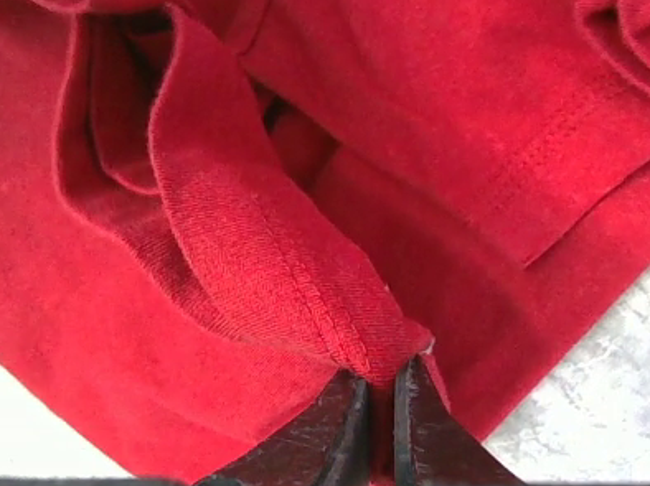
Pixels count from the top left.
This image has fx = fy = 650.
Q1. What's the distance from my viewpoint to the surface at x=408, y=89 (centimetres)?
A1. 18.6 cm.

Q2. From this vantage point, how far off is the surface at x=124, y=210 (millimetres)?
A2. 150 mm.

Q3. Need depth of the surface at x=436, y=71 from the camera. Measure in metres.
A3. 0.181 m.

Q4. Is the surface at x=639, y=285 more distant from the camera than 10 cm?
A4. Yes.

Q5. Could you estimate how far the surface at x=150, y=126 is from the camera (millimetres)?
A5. 137 mm.

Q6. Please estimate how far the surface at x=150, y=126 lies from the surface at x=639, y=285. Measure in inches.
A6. 5.6 in.

